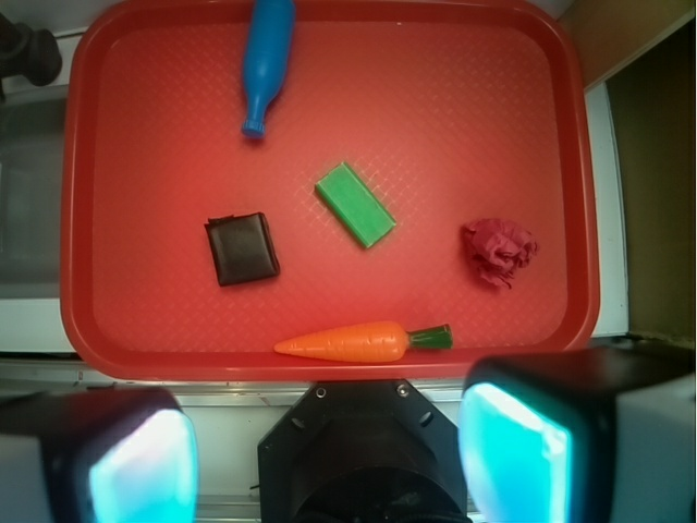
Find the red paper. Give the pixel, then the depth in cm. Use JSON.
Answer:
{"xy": [499, 250], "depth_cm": 23.3}

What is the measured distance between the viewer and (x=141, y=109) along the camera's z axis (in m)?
0.274

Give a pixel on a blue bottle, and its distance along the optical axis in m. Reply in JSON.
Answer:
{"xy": [265, 59], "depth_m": 0.254}

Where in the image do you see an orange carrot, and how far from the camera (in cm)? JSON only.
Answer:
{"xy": [359, 342], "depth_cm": 25.5}

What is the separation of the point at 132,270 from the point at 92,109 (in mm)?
134

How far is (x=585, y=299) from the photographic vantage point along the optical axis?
0.857ft

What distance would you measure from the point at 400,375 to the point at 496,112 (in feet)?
0.714

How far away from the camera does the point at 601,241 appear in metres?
0.276

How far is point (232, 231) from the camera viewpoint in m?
0.257

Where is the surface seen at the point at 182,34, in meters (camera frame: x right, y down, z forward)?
(-0.120, -0.188, 0.277)

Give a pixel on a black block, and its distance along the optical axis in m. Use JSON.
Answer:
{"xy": [243, 247], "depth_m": 0.258}

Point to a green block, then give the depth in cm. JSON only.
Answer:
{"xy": [355, 205], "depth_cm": 25.9}

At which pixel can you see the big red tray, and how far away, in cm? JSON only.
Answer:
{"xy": [99, 218], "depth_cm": 27.0}

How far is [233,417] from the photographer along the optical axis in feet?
0.886

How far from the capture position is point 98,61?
0.892 feet

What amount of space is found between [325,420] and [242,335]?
86 millimetres

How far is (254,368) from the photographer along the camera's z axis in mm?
255

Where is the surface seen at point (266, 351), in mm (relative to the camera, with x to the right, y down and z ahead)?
(-48, 63, 267)

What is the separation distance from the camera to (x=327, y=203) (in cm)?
26.6

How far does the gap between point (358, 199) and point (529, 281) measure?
147 mm
